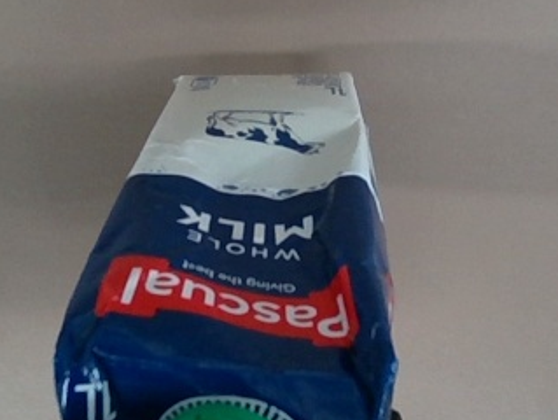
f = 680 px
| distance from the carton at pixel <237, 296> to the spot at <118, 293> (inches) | 0.9 |
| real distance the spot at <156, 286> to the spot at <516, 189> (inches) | 11.1 |
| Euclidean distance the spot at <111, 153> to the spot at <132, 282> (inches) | 10.3 |
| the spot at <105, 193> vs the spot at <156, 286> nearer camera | spot at <156, 286> |
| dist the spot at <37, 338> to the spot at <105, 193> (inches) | 5.2 |
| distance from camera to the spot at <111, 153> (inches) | 14.9 |
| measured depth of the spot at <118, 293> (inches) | 4.9 |
